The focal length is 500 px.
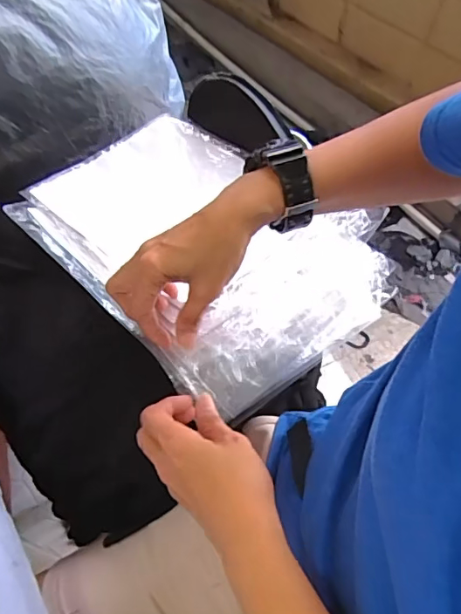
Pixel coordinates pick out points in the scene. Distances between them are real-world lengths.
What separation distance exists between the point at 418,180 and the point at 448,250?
1.064m

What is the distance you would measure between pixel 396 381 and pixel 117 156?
46.0cm

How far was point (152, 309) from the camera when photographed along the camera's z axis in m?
0.401

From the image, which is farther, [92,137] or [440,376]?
[92,137]

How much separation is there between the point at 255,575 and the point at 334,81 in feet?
5.479

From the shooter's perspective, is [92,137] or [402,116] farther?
[92,137]

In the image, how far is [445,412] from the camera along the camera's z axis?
0.219m

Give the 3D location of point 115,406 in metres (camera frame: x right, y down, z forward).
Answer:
(-0.108, 0.094, 0.457)

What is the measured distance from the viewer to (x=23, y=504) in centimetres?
97.3

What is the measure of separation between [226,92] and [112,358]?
0.366 m

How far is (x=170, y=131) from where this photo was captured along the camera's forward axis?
24.33 inches

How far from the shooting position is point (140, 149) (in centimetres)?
60.4

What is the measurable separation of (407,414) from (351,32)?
1685 millimetres

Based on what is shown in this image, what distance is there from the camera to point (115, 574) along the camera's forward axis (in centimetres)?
44.1

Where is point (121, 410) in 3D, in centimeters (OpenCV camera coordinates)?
(-10.2, 9.6, 45.4)

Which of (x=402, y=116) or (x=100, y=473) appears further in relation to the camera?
(x=100, y=473)

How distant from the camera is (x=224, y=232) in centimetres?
37.7

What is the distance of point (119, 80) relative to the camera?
0.670m

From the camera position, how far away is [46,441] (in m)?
0.488

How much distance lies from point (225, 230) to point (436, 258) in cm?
113.5

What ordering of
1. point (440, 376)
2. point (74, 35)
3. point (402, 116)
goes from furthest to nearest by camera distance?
point (74, 35)
point (402, 116)
point (440, 376)

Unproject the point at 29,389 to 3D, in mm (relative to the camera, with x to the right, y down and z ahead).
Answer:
(-206, 85, 496)

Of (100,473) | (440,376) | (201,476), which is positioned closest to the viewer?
(440,376)
